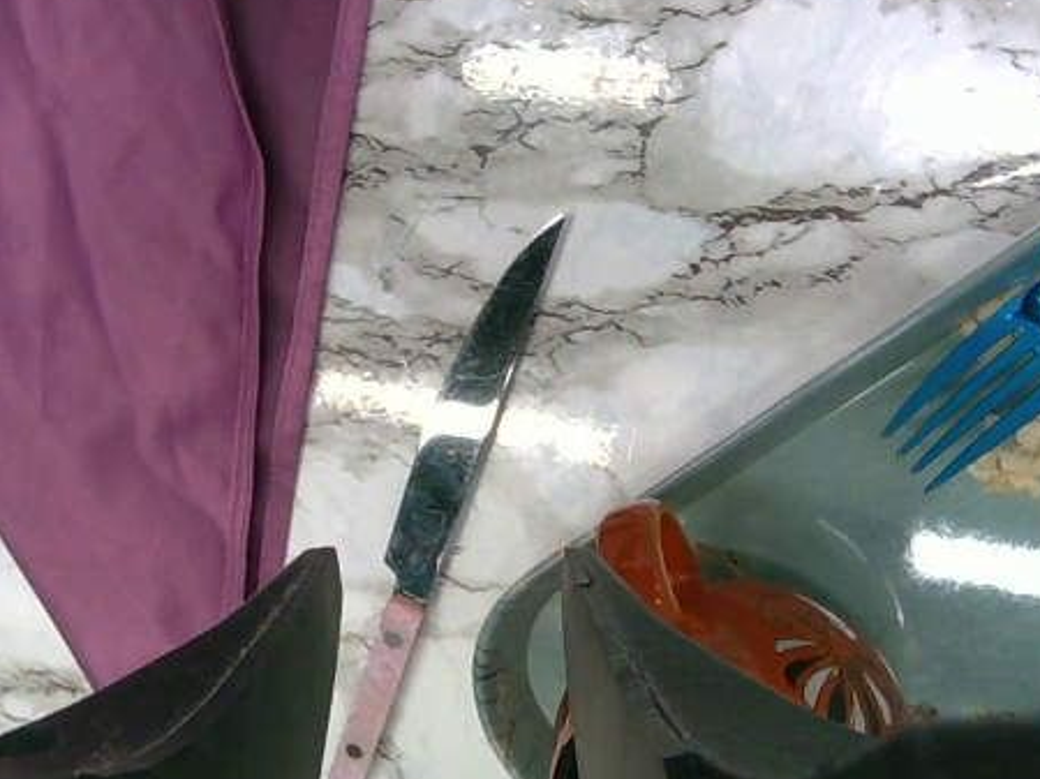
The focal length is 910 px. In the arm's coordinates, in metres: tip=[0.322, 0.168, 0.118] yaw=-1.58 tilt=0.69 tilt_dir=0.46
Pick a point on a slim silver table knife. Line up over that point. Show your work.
Slim silver table knife: at (461, 424)
Spot straight below the gripper: (594, 430)
Error right in the image ≈ -0.038 m
Error up in the image ≈ -0.001 m
Image right, in the arm's axes = (cos(yaw), sin(yaw)) = (cos(-1.58), sin(-1.58)) = (-0.009, -1.000)
Image up, in the arm's axes = (-sin(yaw), cos(yaw)) = (1.000, -0.009)
Move = error right × image right + error up × image up = -0.038 × (-0.009, -1.000) + (-0.001) × (1.000, -0.009) = (-0.001, 0.038) m
Goal = tip + move = (0.322, 0.168) + (-0.001, 0.038) = (0.321, 0.206) m
Length of the move = √((-0.001)² + 0.038²) = 0.038 m
Lined up before the move (within 0.02 m)? 0.038 ≥ 0.02, so no
